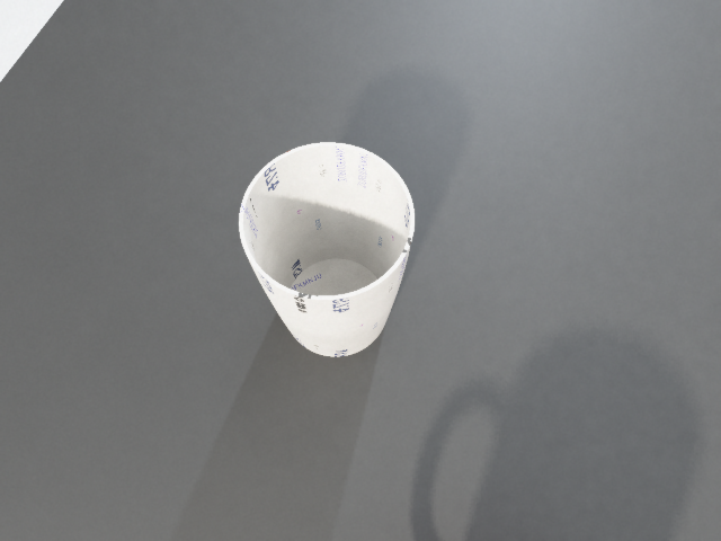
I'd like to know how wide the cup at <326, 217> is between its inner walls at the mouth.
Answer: Approximately 0.068 m
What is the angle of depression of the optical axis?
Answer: Approximately 68°
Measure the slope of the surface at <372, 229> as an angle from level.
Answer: Approximately 86°
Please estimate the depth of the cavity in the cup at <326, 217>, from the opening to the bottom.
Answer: Approximately 0.109 m
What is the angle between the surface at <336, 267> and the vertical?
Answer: Approximately 90°
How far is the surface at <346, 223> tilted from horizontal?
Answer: Approximately 86°
